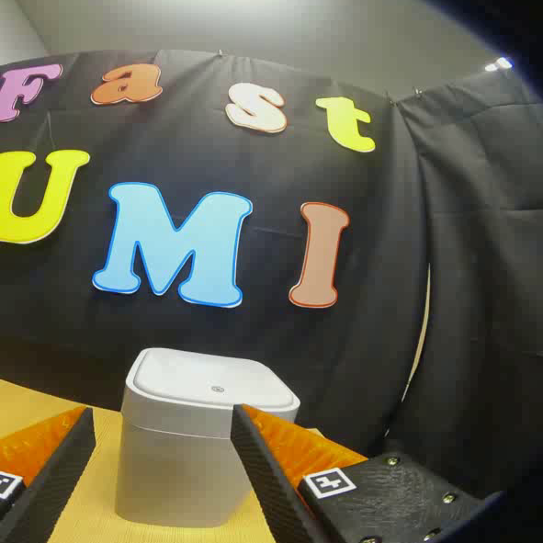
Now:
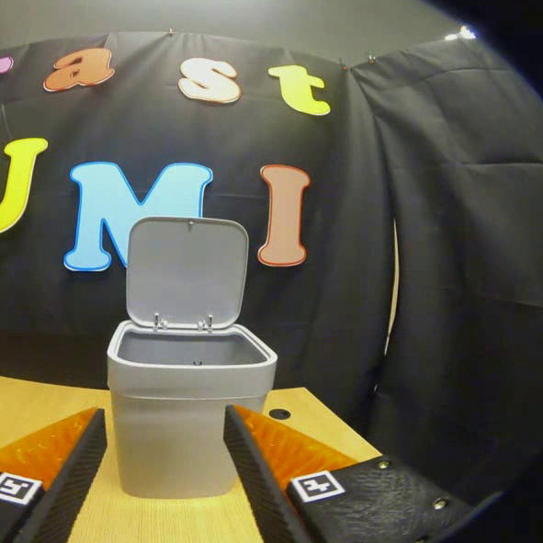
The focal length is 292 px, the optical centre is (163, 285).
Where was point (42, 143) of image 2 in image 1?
[84, 157]
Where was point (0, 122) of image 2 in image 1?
[44, 130]
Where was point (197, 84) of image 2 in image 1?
[244, 110]
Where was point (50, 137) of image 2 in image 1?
[93, 151]
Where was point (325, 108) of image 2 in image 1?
[370, 145]
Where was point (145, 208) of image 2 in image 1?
[181, 235]
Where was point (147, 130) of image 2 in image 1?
[190, 155]
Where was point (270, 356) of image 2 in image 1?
[289, 397]
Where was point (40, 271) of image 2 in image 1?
[68, 285]
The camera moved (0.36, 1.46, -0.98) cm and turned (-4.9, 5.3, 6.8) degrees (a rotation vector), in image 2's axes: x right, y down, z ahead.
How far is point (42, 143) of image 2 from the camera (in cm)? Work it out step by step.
In image 1: (84, 157)
Lens distortion: too large to triangulate
Depth ≈ 63.8 cm
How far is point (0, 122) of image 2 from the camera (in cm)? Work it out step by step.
In image 1: (44, 130)
Lens distortion: too large to triangulate
Depth ≈ 62.4 cm
